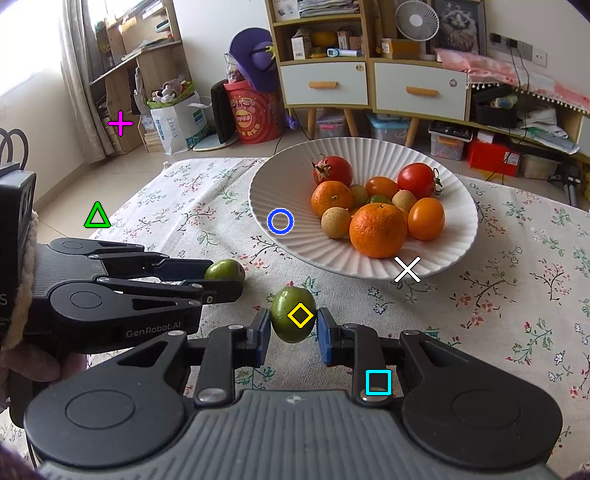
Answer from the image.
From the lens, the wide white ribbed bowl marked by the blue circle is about 0.219 meters away.
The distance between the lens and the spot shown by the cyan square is 0.061 meters.
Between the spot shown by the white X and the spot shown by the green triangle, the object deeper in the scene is the spot shown by the green triangle.
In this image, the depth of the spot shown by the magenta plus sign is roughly 1.633 meters.
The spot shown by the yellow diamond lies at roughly 0.130 meters from the camera.
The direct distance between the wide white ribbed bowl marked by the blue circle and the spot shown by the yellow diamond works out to 0.105 meters.
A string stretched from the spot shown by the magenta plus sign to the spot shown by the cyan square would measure 2.305 meters.
